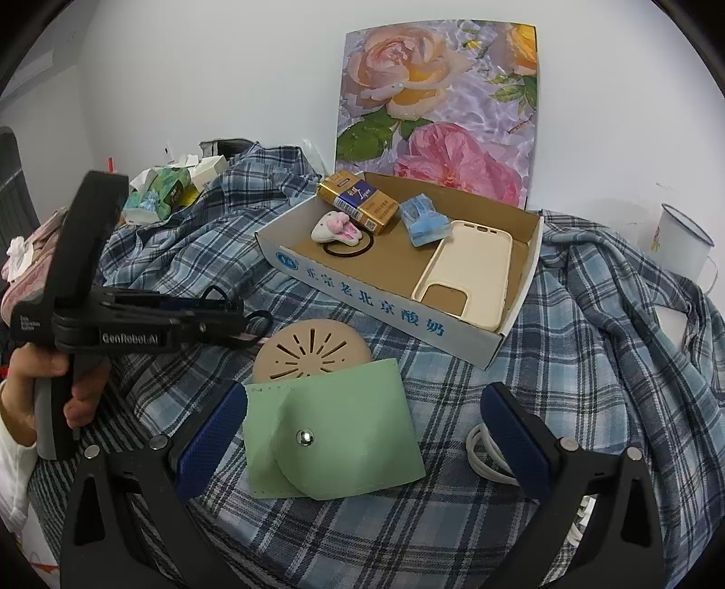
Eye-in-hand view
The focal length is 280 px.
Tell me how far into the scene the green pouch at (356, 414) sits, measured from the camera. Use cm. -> 13.7
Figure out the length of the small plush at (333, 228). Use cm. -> 4.7
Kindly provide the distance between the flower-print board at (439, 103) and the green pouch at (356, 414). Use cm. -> 37.1
